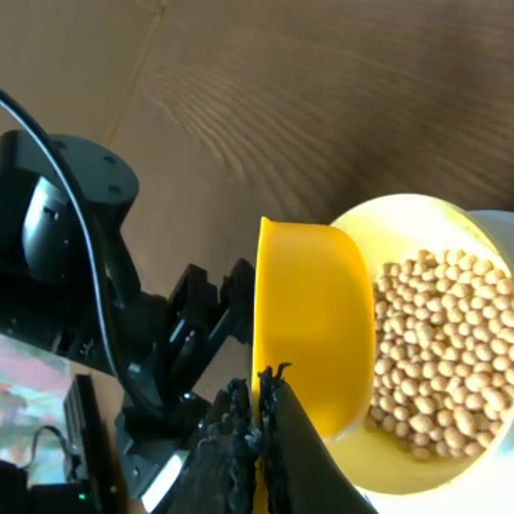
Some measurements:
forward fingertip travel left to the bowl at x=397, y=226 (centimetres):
12.4
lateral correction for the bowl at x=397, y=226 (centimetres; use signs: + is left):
-7.1
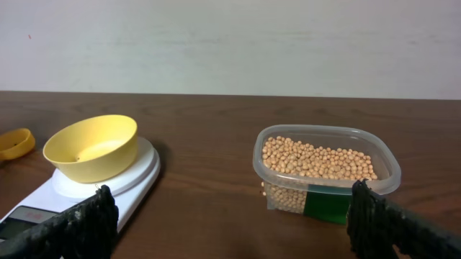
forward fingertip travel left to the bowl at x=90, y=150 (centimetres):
23.4
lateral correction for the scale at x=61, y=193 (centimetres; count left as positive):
22.3
